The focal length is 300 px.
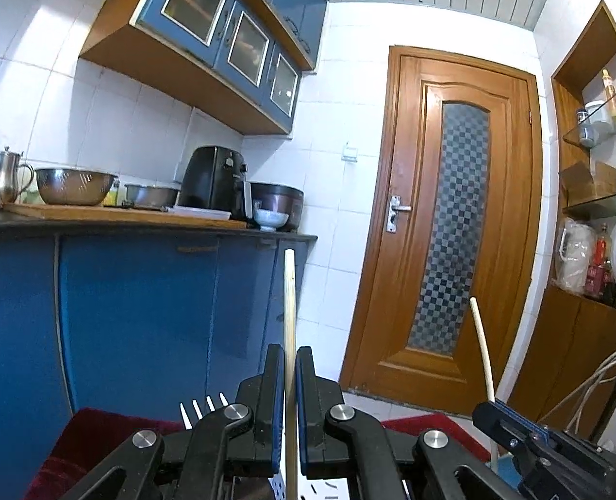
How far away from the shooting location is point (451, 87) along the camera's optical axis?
1.314 metres

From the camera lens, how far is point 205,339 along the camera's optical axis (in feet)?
2.616

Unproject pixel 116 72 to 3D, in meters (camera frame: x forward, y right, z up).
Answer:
(0.782, -0.682, 0.680)

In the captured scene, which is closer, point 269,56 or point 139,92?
point 139,92

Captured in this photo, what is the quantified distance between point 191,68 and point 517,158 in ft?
5.014

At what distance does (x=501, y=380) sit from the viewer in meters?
1.229

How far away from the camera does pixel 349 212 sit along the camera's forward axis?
1505 millimetres

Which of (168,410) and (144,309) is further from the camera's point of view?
(168,410)

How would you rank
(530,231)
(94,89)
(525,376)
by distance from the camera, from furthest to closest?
1. (530,231)
2. (525,376)
3. (94,89)

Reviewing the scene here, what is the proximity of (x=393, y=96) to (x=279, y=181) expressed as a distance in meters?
0.792

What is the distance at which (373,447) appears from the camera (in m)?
0.063

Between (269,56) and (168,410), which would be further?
(269,56)

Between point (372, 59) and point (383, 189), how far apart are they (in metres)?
0.803

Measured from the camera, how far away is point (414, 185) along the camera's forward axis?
1396 millimetres

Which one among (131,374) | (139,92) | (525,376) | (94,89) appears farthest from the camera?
(525,376)

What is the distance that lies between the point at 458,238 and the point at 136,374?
142.2cm

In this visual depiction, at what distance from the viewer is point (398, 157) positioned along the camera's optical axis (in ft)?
4.648

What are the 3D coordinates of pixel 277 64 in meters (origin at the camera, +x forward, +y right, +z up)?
(1.264, -0.138, 0.925)

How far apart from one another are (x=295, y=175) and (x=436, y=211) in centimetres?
76.0

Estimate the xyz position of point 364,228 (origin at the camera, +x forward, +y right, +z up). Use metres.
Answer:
(1.484, 0.286, 0.110)

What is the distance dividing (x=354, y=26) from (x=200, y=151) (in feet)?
4.264

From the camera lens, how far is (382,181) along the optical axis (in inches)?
56.80

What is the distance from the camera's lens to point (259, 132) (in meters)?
1.586
